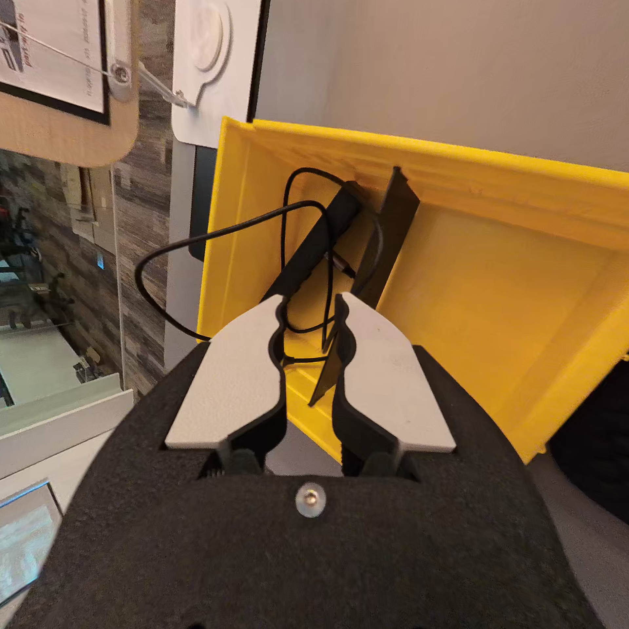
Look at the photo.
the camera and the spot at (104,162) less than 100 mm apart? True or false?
False.
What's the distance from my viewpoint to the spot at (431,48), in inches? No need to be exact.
8 in.
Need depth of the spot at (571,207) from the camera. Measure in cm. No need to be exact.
13 cm.
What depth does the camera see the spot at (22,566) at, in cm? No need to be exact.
180 cm.
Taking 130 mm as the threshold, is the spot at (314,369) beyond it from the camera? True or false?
True.
